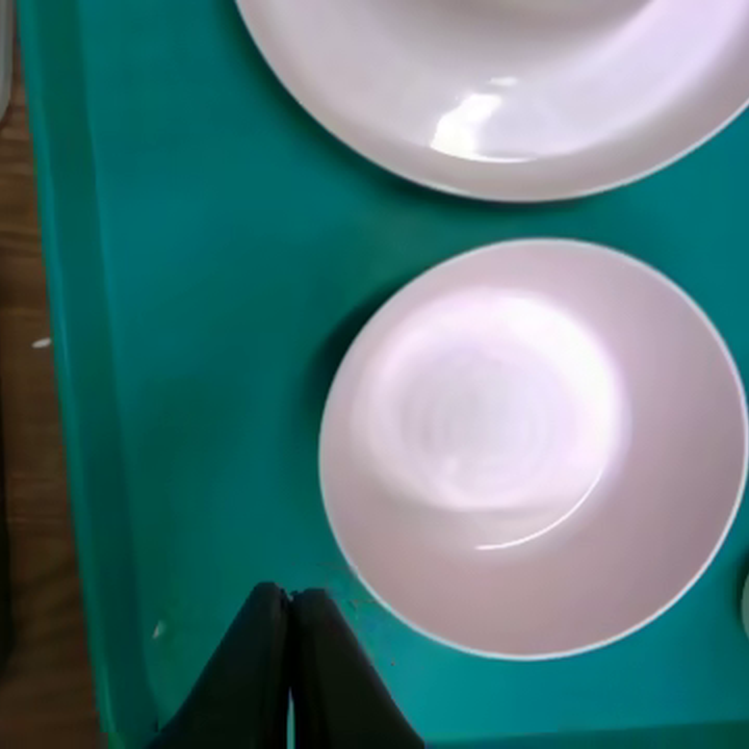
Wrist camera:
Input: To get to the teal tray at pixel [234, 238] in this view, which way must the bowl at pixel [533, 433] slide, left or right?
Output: left
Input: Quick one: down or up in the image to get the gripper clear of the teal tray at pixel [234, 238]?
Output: down
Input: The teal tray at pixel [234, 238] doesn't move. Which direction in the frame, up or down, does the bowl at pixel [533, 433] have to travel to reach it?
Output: up
